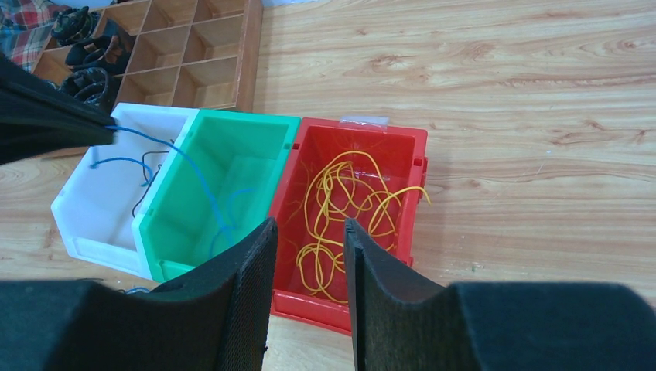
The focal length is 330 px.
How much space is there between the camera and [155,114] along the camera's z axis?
0.380 m

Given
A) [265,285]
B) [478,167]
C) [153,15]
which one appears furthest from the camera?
[153,15]

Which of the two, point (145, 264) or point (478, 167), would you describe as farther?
point (478, 167)

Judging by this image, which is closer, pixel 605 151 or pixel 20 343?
pixel 20 343

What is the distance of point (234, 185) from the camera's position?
1.314 feet

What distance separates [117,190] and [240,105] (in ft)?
0.601

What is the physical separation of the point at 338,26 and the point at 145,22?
302 millimetres

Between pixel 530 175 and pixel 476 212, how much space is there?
0.227 ft

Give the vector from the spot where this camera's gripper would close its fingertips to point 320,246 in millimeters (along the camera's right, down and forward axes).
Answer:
(2, 43, 185)

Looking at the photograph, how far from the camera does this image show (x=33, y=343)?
30mm

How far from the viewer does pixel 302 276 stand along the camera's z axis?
32.3cm

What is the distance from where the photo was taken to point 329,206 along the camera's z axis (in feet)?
1.177

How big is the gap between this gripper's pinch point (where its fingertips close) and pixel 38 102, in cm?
16.2

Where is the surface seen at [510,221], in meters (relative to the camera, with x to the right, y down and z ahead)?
(0.178, 0.036, 0.316)

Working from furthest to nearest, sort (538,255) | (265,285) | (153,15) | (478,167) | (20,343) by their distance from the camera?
(153,15)
(478,167)
(538,255)
(265,285)
(20,343)

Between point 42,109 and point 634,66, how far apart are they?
0.535m

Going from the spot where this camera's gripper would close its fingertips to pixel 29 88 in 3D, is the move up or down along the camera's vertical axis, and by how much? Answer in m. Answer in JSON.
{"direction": "up", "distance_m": 0.069}

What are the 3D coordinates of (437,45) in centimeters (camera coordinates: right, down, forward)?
(15.0, -18.3, 44.0)

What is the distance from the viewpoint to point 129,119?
0.402 m

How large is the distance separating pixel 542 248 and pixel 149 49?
0.585 m

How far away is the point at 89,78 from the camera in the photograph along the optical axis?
45.5 cm

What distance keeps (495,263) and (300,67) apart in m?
0.352

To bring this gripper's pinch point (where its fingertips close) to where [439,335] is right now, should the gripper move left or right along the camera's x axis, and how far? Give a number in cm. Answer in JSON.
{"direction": "right", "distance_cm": 2.0}

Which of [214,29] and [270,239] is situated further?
[214,29]

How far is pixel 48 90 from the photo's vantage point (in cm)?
18.2

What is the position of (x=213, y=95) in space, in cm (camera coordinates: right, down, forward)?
(-16.1, -12.7, 47.8)

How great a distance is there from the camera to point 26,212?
458 millimetres
